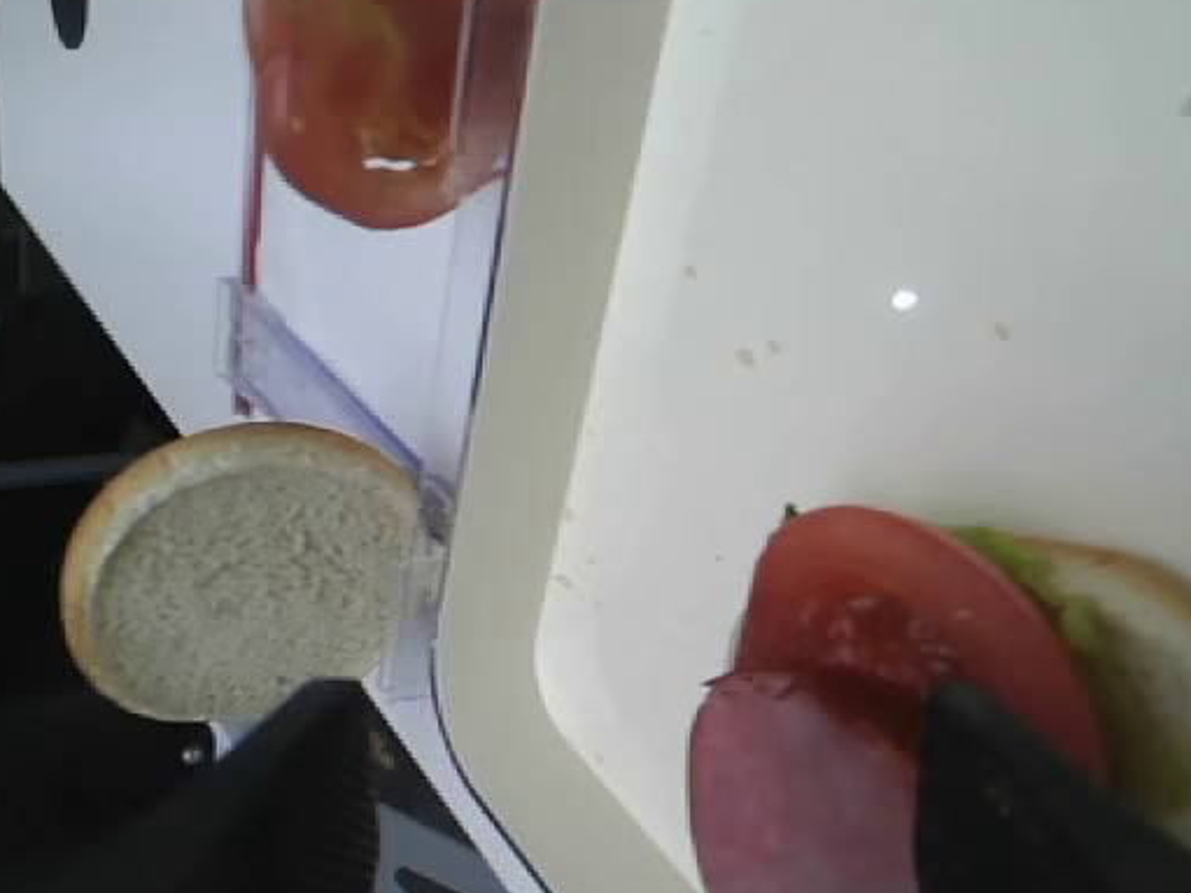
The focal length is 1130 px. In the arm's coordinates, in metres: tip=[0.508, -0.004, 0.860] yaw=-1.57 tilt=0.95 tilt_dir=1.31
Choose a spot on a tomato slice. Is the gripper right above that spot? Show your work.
Tomato slice: pixel (898, 609)
Where the gripper would land: (882, 692)
Gap right in the picture ~ -0.007 m
Gap up in the picture ~ 0.006 m
Picture right, in the arm's axes = (cos(yaw), sin(yaw)) = (cos(-1.57), sin(-1.57)) = (0.001, -1.000)
Picture up, in the arm's axes = (-sin(yaw), cos(yaw)) = (1.000, 0.001)
Move = gap right * picture right + gap up * picture up = -0.007 * (0.001, -1.000) + 0.006 * (1.000, 0.001) = (0.006, 0.007) m
New position = tip + move = (0.508, -0.004) + (0.006, 0.007) = (0.514, 0.003) m
Length of the move = sqrt(0.006**2 + 0.007**2) = 0.009 m
Lined up (within 0.02 m)? 0.009 < 0.02, so yes
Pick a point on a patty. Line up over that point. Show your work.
Patty: pixel (816, 866)
Where the gripper would land: (882, 692)
Gap right in the picture ~ -0.010 m
Gap up in the picture ~ -0.028 m
Picture right, in the arm's axes = (cos(yaw), sin(yaw)) = (cos(-1.57), sin(-1.57)) = (0.001, -1.000)
Picture up, in the arm's axes = (-sin(yaw), cos(yaw)) = (1.000, 0.001)
Move = gap right * picture right + gap up * picture up = -0.010 * (0.001, -1.000) + (-0.028) * (1.000, 0.001) = (-0.028, 0.010) m
New position = tip + move = (0.508, -0.004) + (-0.028, 0.010) = (0.480, 0.006) m
Length of the move = sqrt((-0.028)**2 + 0.010**2) = 0.030 m
Lined up to begin with (within 0.02 m)? 0.030 >= 0.02, so no
